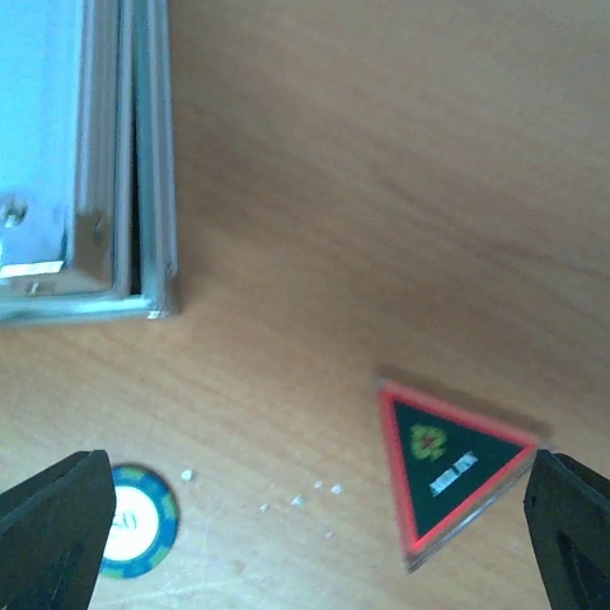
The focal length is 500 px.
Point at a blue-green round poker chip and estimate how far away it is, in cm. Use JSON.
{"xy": [148, 517], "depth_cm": 18.4}
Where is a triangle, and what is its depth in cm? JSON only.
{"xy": [455, 456], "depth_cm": 18.1}
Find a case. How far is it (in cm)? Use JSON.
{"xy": [42, 203], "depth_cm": 10.6}
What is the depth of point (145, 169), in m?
0.15
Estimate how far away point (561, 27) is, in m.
0.20
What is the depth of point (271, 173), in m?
0.20
